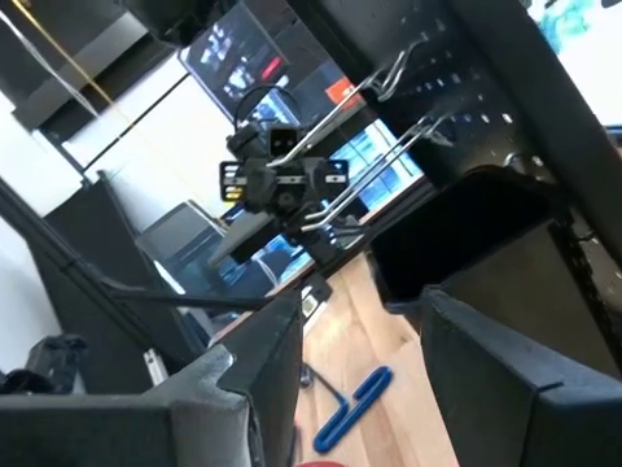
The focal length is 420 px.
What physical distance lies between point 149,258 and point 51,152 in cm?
136.0

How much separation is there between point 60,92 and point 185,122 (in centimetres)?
103.1

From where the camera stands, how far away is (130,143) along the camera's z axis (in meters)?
3.08

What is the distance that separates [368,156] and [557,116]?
0.98m

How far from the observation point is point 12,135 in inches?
124.70

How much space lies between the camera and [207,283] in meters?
2.70

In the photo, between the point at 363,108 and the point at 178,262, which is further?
the point at 178,262

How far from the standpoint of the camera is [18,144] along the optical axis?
10.392 feet

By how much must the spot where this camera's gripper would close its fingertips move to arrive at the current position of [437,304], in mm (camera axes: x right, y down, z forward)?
(14, -3, -16)

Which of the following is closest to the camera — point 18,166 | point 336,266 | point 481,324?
point 481,324

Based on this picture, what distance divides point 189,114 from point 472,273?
3106 millimetres

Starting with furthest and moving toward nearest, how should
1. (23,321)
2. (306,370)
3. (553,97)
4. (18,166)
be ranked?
(18,166), (23,321), (306,370), (553,97)

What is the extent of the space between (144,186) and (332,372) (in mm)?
2895

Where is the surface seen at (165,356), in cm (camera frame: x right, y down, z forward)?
(-27.2, 22.9, 79.0)

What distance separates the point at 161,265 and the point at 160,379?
6.824 ft

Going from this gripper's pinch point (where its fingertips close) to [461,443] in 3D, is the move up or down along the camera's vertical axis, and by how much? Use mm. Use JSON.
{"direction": "down", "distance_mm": 22}

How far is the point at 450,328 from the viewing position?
83 mm

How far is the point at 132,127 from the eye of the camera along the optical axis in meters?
3.08

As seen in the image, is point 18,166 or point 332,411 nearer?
point 332,411

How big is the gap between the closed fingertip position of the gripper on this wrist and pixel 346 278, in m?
0.60

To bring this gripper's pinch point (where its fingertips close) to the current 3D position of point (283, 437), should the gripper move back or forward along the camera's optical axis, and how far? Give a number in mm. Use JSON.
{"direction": "back", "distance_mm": 26}

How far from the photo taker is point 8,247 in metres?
2.88

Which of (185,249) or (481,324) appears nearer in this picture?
(481,324)

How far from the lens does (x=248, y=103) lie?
1.37m

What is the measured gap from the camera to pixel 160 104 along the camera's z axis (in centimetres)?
303.6

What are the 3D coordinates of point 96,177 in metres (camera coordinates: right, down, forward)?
(-1.572, -0.413, 3.115)

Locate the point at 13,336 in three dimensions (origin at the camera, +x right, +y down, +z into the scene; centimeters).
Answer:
(-176.2, 61.1, 251.8)
